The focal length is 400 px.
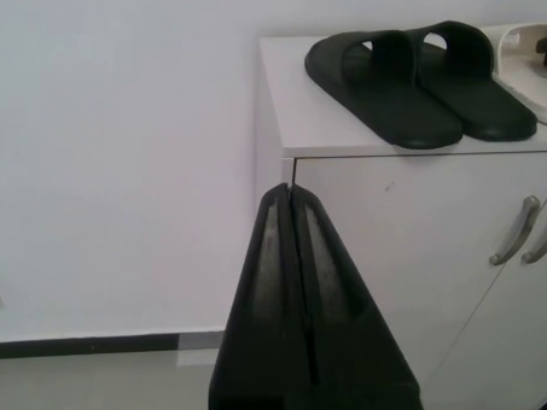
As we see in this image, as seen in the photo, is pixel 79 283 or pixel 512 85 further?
pixel 79 283

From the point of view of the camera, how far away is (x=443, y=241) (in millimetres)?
354

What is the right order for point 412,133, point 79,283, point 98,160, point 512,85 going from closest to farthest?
point 412,133, point 512,85, point 98,160, point 79,283

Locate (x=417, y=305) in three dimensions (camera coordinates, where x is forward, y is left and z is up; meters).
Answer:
(0.419, -0.151, -0.107)

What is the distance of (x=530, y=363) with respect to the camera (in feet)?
1.798

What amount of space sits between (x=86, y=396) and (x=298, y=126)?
2.434ft

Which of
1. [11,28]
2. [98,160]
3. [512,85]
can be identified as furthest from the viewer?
[98,160]

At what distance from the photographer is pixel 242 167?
0.559 metres

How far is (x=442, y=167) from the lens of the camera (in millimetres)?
298

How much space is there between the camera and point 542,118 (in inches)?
12.42

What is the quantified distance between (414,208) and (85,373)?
75.2 centimetres

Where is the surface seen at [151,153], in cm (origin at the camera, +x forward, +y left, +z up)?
(53.1, 16.8, 7.0)

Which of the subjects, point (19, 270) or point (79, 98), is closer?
point (79, 98)

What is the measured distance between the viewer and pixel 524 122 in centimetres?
29.3

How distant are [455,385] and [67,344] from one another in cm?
70.1

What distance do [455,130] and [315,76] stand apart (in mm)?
126

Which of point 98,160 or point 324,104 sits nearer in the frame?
point 324,104

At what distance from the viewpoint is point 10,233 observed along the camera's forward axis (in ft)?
1.904

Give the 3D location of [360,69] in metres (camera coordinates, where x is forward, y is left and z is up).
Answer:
(0.343, -0.073, 0.116)

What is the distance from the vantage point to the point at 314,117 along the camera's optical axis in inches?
11.81

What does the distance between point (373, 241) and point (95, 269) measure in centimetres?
50.2

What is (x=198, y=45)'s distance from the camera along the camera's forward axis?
456 mm

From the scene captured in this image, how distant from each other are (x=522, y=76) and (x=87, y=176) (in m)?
0.518
